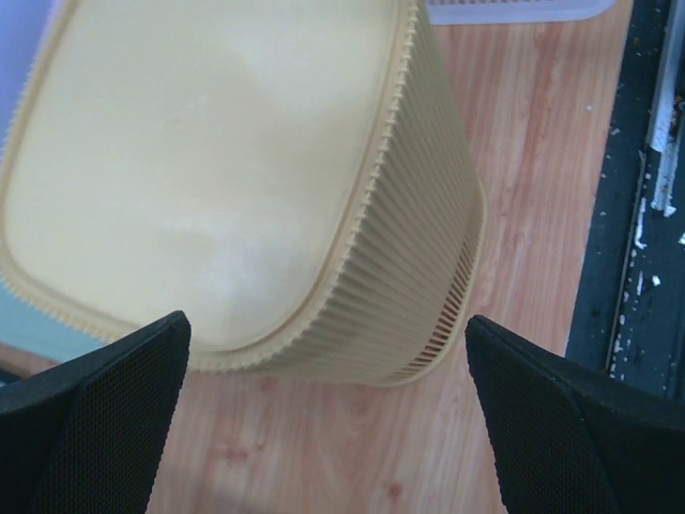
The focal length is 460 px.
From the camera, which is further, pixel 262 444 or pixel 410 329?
pixel 262 444

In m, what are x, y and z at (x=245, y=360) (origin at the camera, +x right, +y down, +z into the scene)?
(-0.036, 0.038, 0.168)

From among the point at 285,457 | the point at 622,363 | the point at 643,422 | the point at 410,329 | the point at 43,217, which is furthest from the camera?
the point at 285,457

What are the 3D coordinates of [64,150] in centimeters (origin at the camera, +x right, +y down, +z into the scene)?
(-13.4, -5.1, 21.8)

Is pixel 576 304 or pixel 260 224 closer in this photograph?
pixel 260 224

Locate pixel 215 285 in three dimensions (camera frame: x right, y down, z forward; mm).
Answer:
(-49, 11, 177)

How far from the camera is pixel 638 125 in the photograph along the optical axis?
42.8 cm

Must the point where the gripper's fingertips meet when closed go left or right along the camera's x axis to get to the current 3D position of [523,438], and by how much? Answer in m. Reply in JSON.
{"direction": "right", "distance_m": 0.046}

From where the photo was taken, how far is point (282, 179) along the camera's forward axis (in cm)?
17.6

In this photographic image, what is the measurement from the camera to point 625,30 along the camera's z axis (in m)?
0.445

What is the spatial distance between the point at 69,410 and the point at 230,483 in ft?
1.470

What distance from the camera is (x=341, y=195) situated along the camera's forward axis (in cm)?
16.6

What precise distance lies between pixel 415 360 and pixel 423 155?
187 millimetres

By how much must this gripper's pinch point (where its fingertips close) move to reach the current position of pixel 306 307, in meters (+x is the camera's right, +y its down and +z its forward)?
(-0.007, -0.002, 0.016)

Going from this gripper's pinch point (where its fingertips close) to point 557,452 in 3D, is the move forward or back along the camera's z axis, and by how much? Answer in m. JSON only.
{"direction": "back", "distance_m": 0.059}

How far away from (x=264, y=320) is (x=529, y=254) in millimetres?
330

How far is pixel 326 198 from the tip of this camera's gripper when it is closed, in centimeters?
4.5

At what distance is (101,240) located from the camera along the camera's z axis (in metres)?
0.200

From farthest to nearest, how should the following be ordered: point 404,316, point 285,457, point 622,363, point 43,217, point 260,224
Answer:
point 285,457 → point 622,363 → point 404,316 → point 43,217 → point 260,224

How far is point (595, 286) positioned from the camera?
41.1 centimetres

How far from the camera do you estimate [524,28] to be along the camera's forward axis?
474 mm

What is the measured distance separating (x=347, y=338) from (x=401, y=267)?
1.87 inches

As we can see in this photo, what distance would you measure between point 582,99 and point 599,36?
66 mm

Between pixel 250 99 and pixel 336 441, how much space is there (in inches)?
14.04

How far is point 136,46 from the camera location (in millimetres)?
215

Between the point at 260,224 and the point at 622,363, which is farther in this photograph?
the point at 622,363

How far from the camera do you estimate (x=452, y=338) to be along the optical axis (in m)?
0.429
